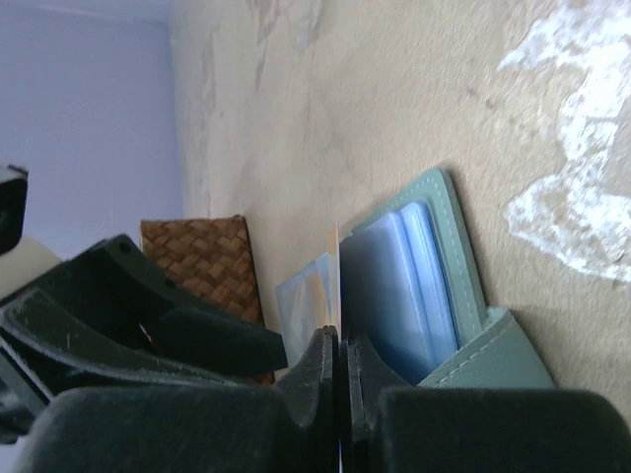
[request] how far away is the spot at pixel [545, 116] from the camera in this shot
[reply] 9.1 cm
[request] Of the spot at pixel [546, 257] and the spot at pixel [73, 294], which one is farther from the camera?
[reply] the spot at pixel [73, 294]
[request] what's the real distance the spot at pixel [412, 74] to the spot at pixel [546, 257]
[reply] 7.4 cm
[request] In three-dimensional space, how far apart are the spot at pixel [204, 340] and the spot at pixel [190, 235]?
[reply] 10.5 cm
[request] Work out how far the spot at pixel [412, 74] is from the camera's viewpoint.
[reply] 13.5 cm
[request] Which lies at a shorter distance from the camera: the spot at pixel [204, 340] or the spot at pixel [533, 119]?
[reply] the spot at pixel [533, 119]
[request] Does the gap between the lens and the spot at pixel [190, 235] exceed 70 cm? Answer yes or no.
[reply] no
